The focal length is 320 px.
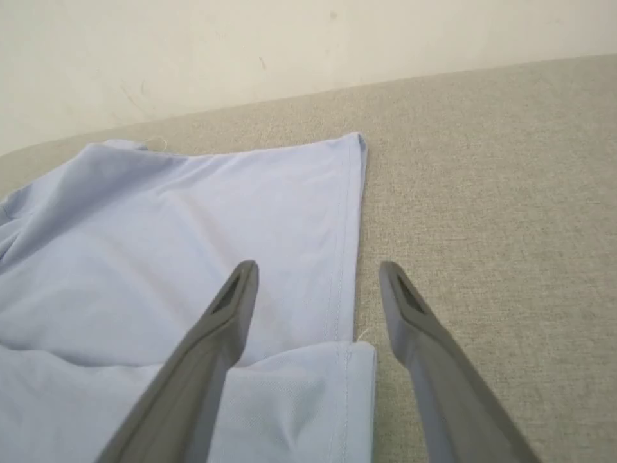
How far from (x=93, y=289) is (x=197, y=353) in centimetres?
22.5

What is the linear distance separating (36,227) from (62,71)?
0.45m

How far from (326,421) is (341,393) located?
0.046 ft

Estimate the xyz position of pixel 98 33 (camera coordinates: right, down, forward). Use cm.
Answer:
(-34.3, -32.3, 51.4)

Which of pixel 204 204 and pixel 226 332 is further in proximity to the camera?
pixel 204 204

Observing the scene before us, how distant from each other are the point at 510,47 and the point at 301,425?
0.58 meters

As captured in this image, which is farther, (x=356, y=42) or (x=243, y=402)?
(x=356, y=42)

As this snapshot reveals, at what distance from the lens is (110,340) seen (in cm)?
21.8

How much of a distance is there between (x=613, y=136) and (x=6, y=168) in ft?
2.33

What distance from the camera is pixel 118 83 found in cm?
58.9

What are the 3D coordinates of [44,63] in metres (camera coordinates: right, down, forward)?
(-0.476, -0.302, 0.569)

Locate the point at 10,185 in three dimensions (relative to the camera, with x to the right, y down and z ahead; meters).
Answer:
(-0.377, -0.058, 0.402)

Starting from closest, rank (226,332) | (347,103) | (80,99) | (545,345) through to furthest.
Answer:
(226,332) < (545,345) < (347,103) < (80,99)

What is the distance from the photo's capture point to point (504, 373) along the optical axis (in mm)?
157

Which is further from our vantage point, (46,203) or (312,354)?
(46,203)

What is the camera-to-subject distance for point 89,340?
22.2cm

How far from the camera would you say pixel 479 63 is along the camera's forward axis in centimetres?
49.0

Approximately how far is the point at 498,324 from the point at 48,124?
0.89m

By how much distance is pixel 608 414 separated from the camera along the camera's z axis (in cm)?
13.7

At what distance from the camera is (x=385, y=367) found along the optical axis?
172 millimetres

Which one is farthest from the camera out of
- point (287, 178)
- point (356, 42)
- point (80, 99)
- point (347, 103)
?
point (80, 99)

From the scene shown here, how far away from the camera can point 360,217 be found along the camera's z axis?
0.772 ft

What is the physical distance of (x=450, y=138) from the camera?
0.28 metres
